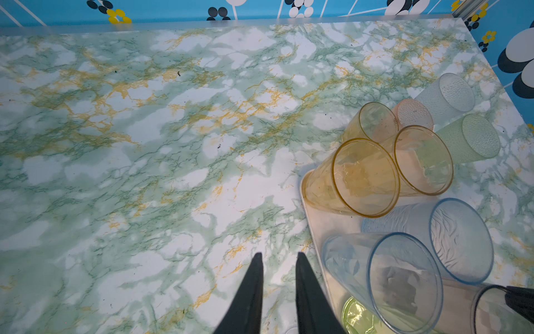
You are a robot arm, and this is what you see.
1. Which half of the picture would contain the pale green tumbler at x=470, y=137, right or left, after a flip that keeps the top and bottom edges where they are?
left
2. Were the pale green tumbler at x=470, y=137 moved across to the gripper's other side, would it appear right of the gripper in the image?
no
